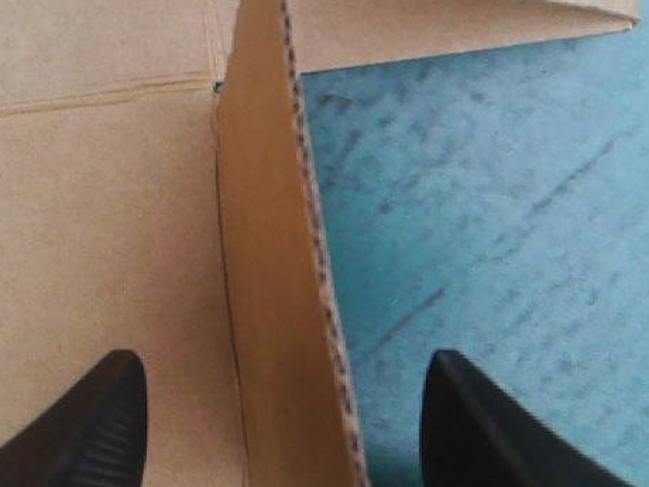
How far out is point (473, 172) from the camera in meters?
0.180

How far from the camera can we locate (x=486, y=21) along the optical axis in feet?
0.575

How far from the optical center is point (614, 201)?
0.598 feet

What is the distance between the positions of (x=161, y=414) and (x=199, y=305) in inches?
1.20

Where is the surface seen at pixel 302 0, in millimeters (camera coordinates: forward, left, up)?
(173, 5, 61)

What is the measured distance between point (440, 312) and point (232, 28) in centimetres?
9.0

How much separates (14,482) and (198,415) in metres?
0.107

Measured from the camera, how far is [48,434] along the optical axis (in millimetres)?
88

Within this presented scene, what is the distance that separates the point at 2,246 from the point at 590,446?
162 millimetres

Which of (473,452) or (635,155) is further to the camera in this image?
(635,155)

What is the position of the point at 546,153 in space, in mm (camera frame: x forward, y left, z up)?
(180, -56, 23)

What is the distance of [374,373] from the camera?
0.612 ft

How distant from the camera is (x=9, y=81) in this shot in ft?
0.562

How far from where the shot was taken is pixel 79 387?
10.1cm

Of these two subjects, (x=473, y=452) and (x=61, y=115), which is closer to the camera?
(x=473, y=452)

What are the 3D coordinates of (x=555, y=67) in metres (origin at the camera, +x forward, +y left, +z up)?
(0.177, -0.057, 0.044)

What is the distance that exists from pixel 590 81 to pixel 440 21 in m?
0.040

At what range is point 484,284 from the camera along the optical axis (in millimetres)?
184

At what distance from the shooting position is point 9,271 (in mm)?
176

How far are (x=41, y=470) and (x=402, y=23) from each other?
5.32 inches
